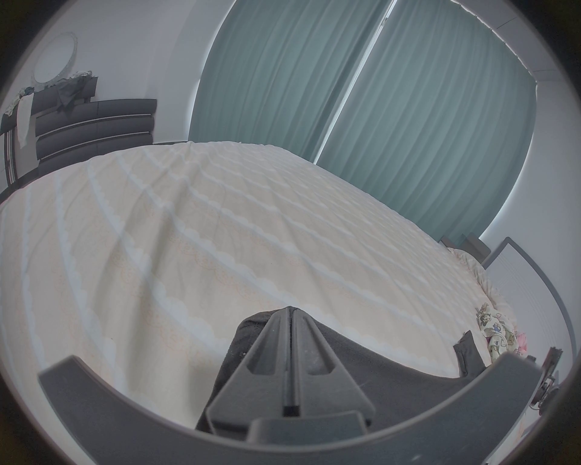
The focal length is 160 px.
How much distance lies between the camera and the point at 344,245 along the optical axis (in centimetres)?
30.1

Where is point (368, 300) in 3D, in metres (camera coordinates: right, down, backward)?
(0.116, 0.101, -0.207)

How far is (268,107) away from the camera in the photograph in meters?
1.20

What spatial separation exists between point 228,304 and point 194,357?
0.06 meters

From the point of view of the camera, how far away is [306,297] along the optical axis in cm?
17.7

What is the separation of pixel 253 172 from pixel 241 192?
15.4cm

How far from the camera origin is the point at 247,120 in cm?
131.8

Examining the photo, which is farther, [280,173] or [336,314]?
[280,173]

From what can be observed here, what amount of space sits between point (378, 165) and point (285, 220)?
1.21 metres

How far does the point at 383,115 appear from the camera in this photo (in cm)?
91.8

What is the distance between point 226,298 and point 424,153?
153.7 centimetres

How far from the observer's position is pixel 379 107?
0.90 meters

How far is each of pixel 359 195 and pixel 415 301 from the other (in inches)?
24.91

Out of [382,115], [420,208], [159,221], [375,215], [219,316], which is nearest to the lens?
[219,316]

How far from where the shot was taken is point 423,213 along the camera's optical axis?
112.5 centimetres

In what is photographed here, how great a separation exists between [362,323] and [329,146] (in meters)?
1.33

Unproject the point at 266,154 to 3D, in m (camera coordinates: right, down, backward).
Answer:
(-0.110, -0.370, -0.694)

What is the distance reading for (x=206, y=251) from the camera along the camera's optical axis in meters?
0.17

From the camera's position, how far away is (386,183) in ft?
3.77

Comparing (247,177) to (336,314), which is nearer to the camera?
(336,314)

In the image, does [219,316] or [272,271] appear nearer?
[219,316]

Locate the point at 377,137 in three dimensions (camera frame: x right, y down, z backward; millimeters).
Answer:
(689, -742, -1020)

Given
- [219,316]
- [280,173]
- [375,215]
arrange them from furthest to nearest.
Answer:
1. [375,215]
2. [280,173]
3. [219,316]
